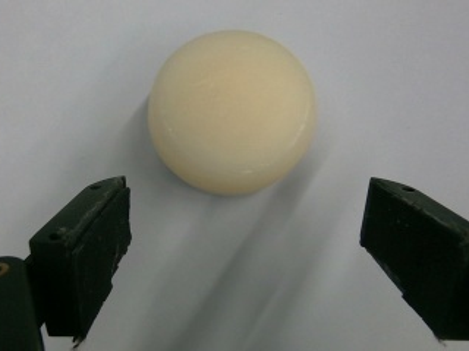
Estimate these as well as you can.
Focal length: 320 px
How far does the camera sit from the smooth cream-coloured rounded soap bar? (in m) Answer in a sentence.
The smooth cream-coloured rounded soap bar has a depth from the camera of 0.121 m.

More than 0.087 m wide: is that true of the smooth cream-coloured rounded soap bar? Yes or no?
no

